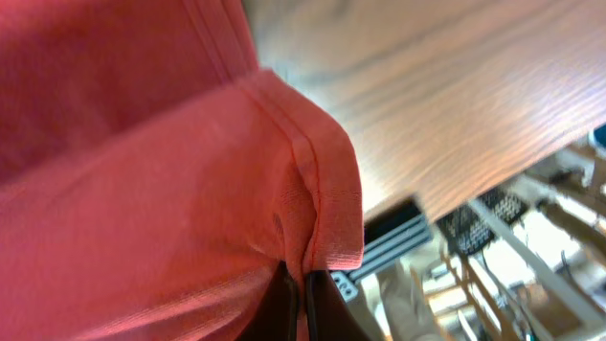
How much distance separates the camera from the point at column 190, row 255?
Answer: About 196 millimetres
Give the depth of the point at column 540, row 266 relative to the camera.
Answer: About 1255 millimetres
Quick check: how far is the point at column 331, row 113 from the point at column 540, row 266?
Answer: About 1454 millimetres
Who is nearer to the camera, the point at column 604, row 100 or the point at column 331, row 113?
Answer: The point at column 331, row 113
The point at column 494, row 124 and the point at column 21, row 215: which is further from the camera?
Answer: The point at column 494, row 124
